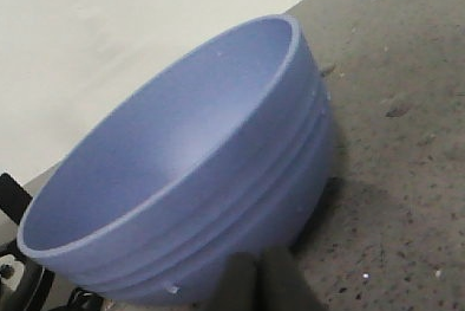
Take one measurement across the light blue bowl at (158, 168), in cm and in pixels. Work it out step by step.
Real size ≈ 11.8 cm
Edges: (58, 271), (323, 90)
Apparent size = √((323 − 58)² + (271 − 90)²) = 321 px
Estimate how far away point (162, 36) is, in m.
0.585
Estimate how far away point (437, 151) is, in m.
0.239
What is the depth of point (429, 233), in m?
0.206
